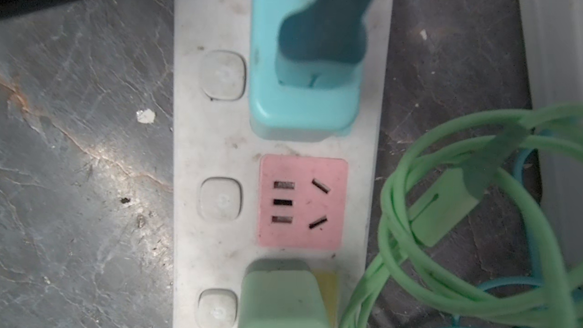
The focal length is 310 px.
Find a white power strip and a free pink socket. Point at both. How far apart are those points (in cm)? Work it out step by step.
White power strip: pixel (571, 69), depth ≈ 12.4 cm
Free pink socket: pixel (302, 183), depth ≈ 11.8 cm
Difference in the image plane ≈ 11.7 cm
Depth difference = 12.4 − 11.8 = 0.6 cm
Total distance = √(difference in the image plane² + depth difference²) = √(11.7² + 0.6²) = 11.7 cm
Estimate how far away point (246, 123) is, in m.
0.11
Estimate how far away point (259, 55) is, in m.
0.07
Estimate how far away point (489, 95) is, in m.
0.15
